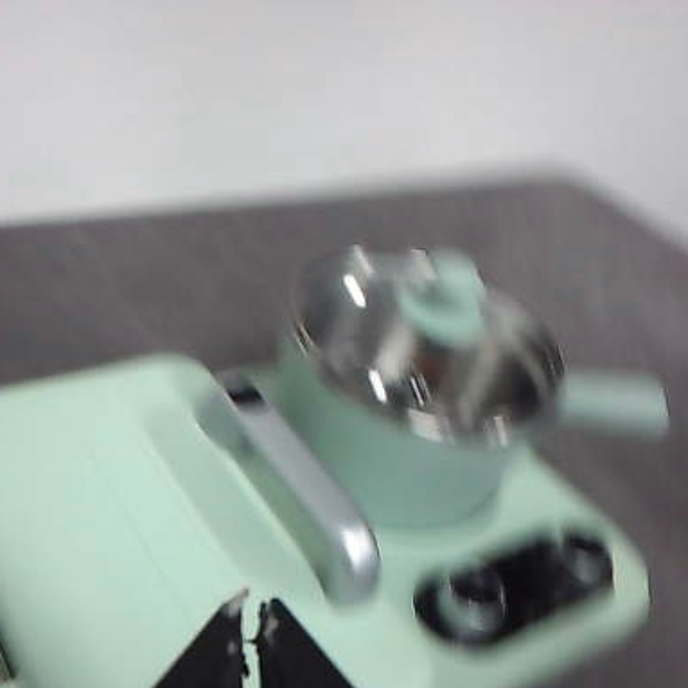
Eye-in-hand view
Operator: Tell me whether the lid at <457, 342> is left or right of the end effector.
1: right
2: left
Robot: 1
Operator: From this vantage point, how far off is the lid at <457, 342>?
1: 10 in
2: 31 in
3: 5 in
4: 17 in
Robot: 4
